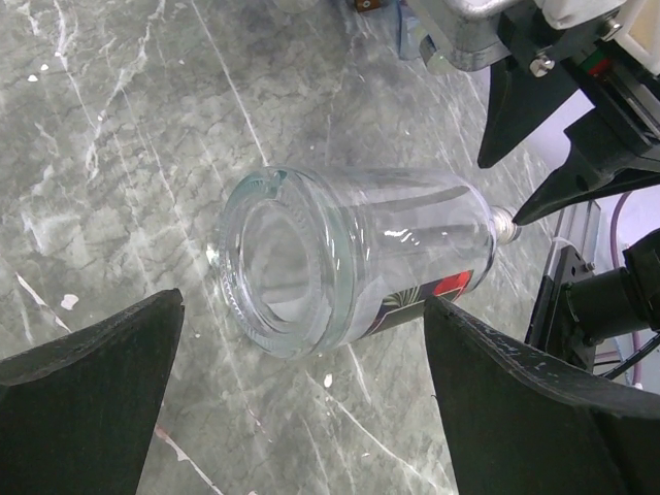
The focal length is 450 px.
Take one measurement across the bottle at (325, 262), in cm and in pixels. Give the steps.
Physical size ≈ 15.6 cm
Edges: (217, 261), (490, 265)
Size in the image = sqrt((490 - 217)^2 + (265 - 261)^2) = 273 px
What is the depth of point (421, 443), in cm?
28.2
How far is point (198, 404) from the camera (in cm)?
21.1
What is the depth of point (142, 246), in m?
0.227
